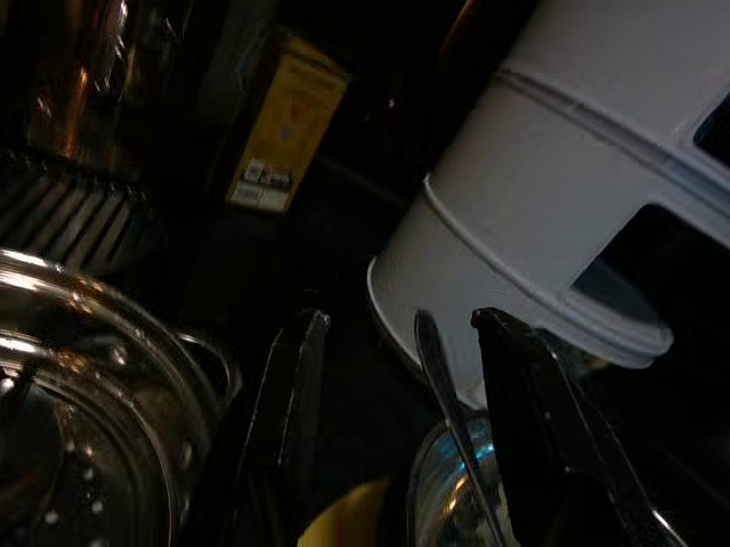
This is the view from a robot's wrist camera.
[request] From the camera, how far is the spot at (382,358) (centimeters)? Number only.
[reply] 36.4
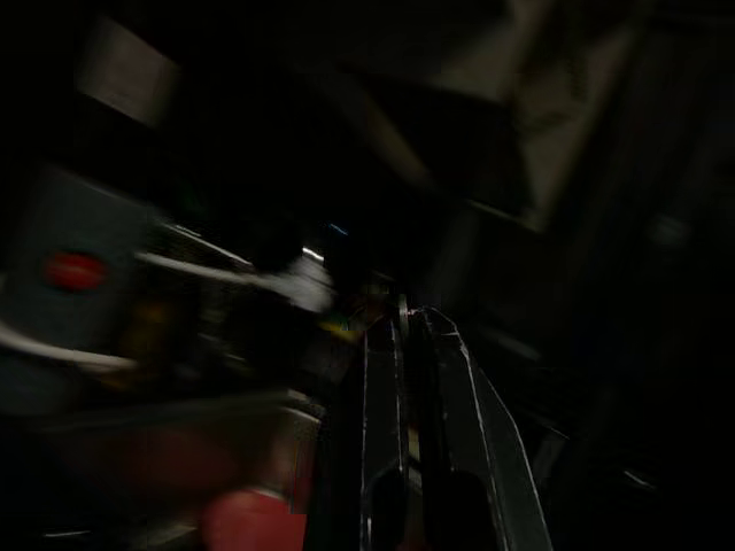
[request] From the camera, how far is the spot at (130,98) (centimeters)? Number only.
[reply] 48.3
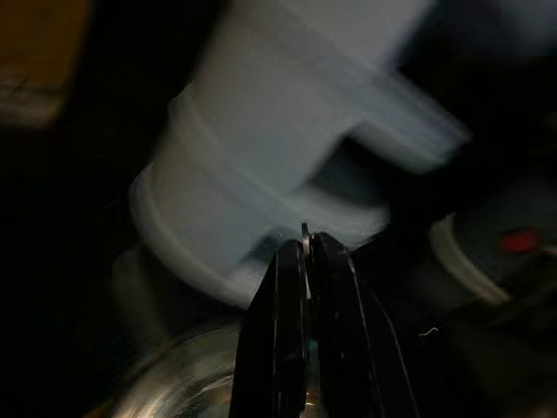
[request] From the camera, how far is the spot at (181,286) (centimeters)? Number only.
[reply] 31.3
